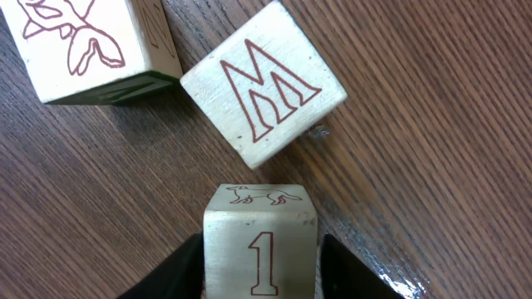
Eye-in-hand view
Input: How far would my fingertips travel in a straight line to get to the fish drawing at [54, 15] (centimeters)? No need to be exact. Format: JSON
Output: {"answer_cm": 9}
